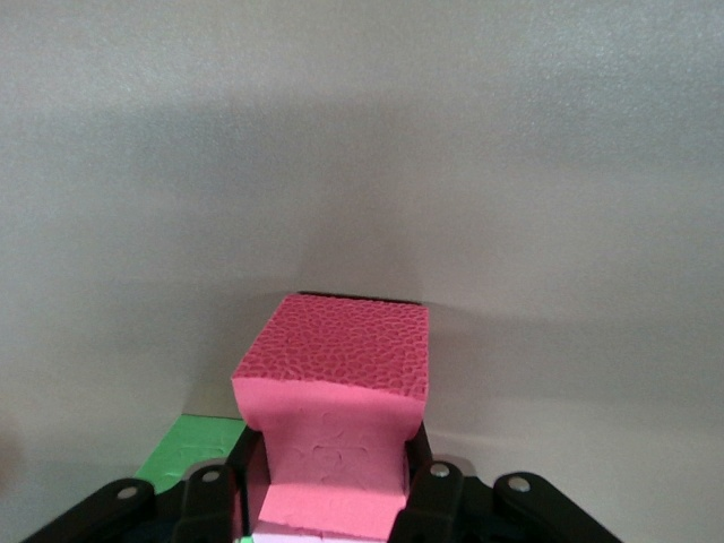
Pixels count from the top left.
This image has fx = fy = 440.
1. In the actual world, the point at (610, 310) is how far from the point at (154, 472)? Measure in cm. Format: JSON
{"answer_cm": 20.4}
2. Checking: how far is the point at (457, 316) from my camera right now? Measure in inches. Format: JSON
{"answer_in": 7.2}
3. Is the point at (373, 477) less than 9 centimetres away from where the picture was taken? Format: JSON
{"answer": false}
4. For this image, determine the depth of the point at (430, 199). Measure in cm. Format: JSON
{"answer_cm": 16.7}
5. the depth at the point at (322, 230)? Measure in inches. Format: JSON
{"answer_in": 7.0}
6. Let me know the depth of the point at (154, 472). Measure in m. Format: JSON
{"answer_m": 0.190}
